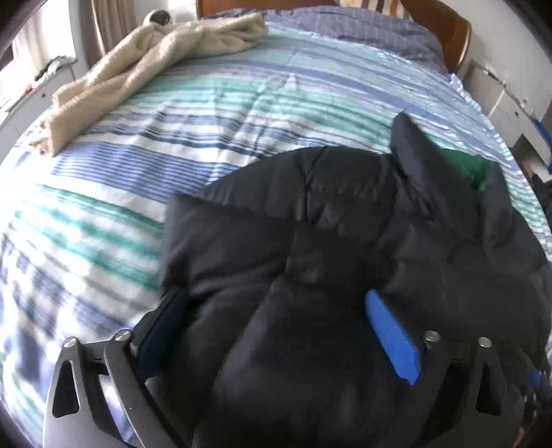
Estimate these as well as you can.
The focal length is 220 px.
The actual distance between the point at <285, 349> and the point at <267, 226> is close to 59 mm.
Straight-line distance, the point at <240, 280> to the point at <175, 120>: 171 mm.
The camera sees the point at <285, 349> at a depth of 73 mm.
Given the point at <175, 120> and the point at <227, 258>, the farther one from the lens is the point at <175, 120>.
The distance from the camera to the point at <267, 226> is 109 mm.
